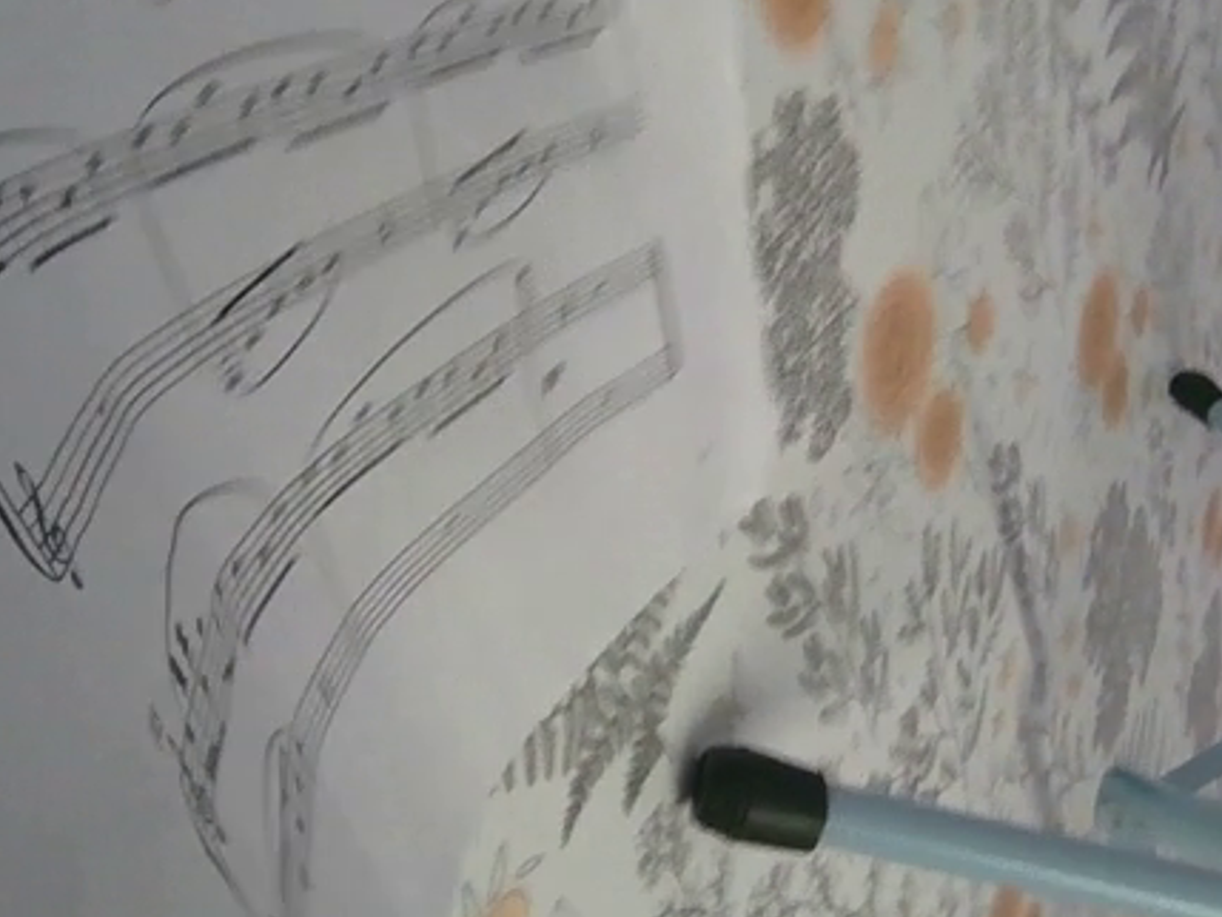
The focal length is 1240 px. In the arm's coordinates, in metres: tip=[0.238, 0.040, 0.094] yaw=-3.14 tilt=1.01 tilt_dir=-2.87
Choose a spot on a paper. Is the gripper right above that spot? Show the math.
Paper: at (121, 454)
Going straight down, the gripper lands at: (104, 571)
Error right in the image ≈ 0.003 m
Error up in the image ≈ 0.014 m
Image right, in the arm's axes = (cos(yaw), sin(yaw)) = (cos(-3.14), sin(-3.14)) = (-1.000, -0.002)
Image up, in the arm's axes = (-sin(yaw), cos(yaw)) = (0.002, -1.000)
Move = error right × image right + error up × image up = 0.003 × (-1.000, -0.002) + 0.014 × (0.002, -1.000) = (-0.003, -0.014) m
New position = tip + move = (0.238, 0.040) + (-0.003, -0.014) = (0.235, 0.026) m
Distance to move = √((-0.003)² + (-0.014)²) = 0.014 m
Lined up (within 0.02 m)? 0.014 < 0.02, so yes
